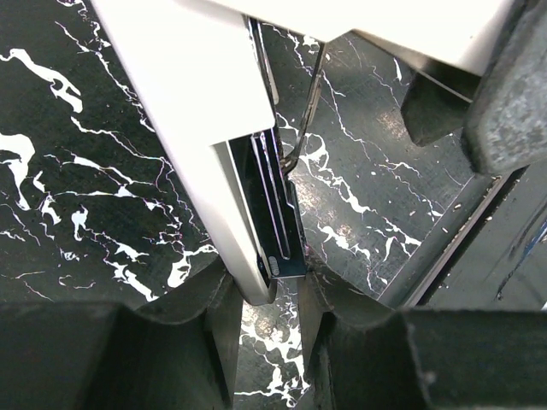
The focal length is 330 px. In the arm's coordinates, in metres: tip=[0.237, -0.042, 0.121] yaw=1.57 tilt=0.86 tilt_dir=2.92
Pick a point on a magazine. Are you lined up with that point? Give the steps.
Magazine: at (272, 224)
Where the gripper would land if lowered vertically: (270, 251)
Gap right in the picture ~ -0.011 m
Gap up in the picture ~ 0.015 m
Picture right, in the arm's axes = (cos(yaw), sin(yaw)) = (cos(1.57), sin(1.57)) = (0.001, 1.000)
Picture up, in the arm's axes = (-sin(yaw), cos(yaw)) = (-1.000, 0.001)
Move = gap right * picture right + gap up * picture up = -0.011 * (0.001, 1.000) + 0.015 * (-1.000, 0.001) = (-0.015, -0.011) m
New position = tip + move = (0.237, -0.042) + (-0.015, -0.011) = (0.222, -0.053) m
Length of the move = sqrt((-0.015)**2 + (-0.011)**2) = 0.019 m
Lined up (within 0.02 m)? 0.019 < 0.02, so yes
